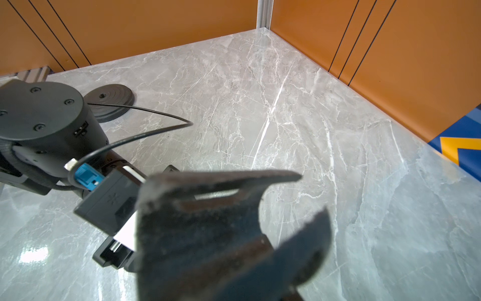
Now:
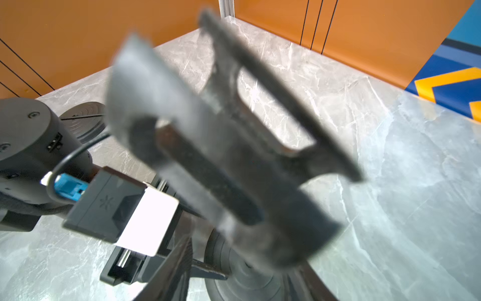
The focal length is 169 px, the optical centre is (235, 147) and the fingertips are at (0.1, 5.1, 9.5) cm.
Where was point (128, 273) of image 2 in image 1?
[118, 257]
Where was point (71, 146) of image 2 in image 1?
[92, 134]
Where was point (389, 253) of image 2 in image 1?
out of view
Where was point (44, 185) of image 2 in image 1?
[67, 170]
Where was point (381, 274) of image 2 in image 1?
out of view
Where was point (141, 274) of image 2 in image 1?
[129, 264]
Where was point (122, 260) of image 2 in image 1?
[115, 245]
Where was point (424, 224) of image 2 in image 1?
[415, 291]
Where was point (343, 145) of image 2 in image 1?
[347, 186]
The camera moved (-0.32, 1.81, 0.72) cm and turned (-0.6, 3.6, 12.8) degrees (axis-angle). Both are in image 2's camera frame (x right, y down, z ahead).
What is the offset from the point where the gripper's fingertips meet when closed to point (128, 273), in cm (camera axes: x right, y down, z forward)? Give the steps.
Same point in image 1: (118, 257)
Lens distortion: small, but non-square pixels can throw off triangulation
Depth by eye ≈ 14.6 cm
Right of the camera ≈ -9.2 cm
Down from the camera ≈ 10.2 cm
Offset = (right, down, depth) − fingertips = (-9.2, 10.2, 14.6) − (0.1, 5.1, 9.5) = (-9.3, 5.1, 5.1) cm
Would closing now pinch that exact spot? no
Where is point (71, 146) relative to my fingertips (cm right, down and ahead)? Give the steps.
Same point in image 1: (92, 134)
Lens distortion: small
Without the rotation = (92, 134) rotated by (0.6, -3.6, -12.8) degrees = (73, 167)
Shift in y = 167 − 146 = 21 px
Pixels from centre = 167 − 147 = 20 px
Depth = (focal length × move down − pixels from centre × move ahead) / shift = (169 × 1.81 − 20 × 0.72) / 21 = (305.89 − 14.4) / 21 = 291.49 / 21 = 13.9 cm
Right of the camera = (x − centre x) × depth / focal length = (71 − 235) × 13.9 / 169 = -13.5 cm
Down from the camera = (y − centre y) × depth / focal length = (146 − 147) × 13.9 / 169 = -0.1 cm
Offset = (right, down, depth) − fingertips = (-13.5, -0.1, 13.9) − (0.1, 5.1, 9.5) = (-13.6, -5.2, 4.4) cm
Would closing now pinch that exact spot? no
